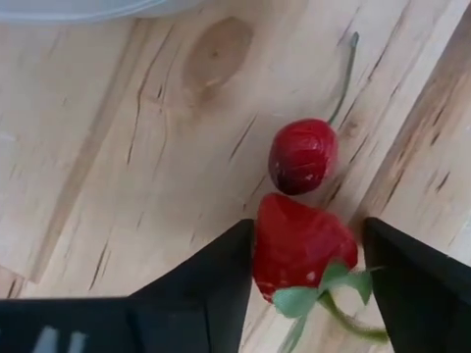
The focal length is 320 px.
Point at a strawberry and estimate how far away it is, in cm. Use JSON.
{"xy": [305, 239], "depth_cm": 8.7}
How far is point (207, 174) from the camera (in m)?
0.11
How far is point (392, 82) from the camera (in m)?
0.10
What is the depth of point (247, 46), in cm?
10.5
